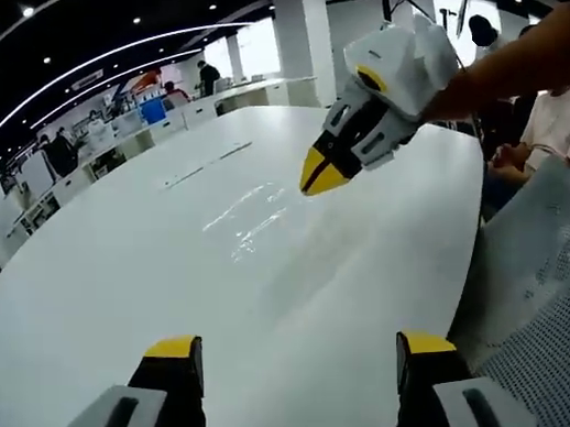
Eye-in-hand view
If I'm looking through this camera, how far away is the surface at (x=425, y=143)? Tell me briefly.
About 515 mm from the camera.

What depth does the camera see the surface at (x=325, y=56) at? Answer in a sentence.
The surface at (x=325, y=56) sits about 3564 mm away.

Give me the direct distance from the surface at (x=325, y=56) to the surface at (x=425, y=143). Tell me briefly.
About 4098 mm.

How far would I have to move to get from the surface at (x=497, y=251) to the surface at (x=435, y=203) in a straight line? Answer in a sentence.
I get 145 mm.

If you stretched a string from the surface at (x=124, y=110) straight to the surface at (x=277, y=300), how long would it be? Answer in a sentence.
It's about 5954 mm.

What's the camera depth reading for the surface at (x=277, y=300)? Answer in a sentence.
It's roughly 226 mm from the lens.

